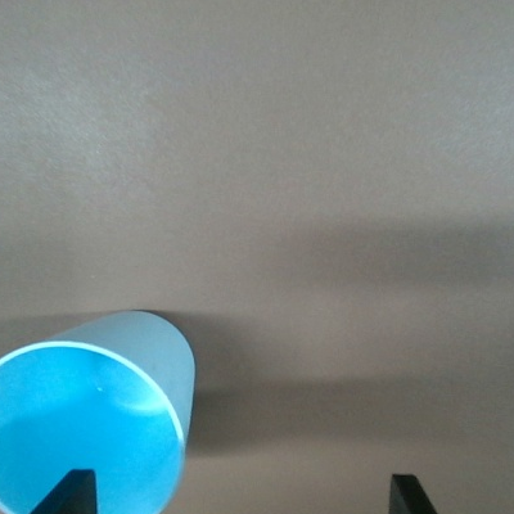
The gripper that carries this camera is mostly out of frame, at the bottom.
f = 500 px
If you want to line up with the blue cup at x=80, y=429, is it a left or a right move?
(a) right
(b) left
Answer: (b)
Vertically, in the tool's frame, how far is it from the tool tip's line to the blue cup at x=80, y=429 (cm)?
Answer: 0.3 centimeters up
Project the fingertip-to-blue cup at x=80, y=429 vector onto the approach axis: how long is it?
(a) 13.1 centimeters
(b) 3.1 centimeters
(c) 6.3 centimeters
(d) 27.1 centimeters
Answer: (c)
